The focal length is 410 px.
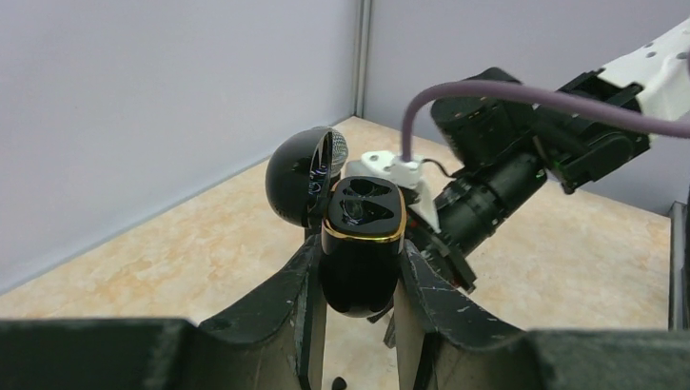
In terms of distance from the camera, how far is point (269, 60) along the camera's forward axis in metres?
0.794

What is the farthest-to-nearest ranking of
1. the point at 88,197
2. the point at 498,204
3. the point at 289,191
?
the point at 88,197, the point at 498,204, the point at 289,191

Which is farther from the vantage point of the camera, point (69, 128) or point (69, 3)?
point (69, 128)

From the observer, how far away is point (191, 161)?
724 millimetres

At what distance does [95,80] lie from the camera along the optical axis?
1.812ft

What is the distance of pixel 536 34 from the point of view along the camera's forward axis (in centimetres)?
78.4

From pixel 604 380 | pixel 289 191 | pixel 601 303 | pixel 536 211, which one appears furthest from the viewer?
pixel 536 211

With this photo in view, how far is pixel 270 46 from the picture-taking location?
0.785m

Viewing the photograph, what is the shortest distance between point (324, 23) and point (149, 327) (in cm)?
93.2

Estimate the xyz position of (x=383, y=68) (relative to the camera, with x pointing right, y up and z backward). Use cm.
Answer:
(9.4, 31.3, -101.1)

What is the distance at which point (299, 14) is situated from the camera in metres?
0.817

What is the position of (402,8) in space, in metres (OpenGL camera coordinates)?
(0.128, 0.419, -0.917)

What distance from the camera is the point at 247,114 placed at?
2.622ft

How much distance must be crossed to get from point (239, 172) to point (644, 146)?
66.8cm

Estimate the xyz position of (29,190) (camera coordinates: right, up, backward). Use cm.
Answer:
(-40.2, 0.5, -53.2)

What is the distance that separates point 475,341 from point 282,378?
0.031 meters

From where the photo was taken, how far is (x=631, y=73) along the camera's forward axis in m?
0.323

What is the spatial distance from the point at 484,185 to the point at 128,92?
513 mm

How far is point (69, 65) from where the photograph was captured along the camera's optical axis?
52.1 cm

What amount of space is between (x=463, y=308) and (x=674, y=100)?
0.343m

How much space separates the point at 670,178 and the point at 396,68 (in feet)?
2.013

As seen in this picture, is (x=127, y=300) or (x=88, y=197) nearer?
(x=127, y=300)

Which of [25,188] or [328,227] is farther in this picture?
[25,188]
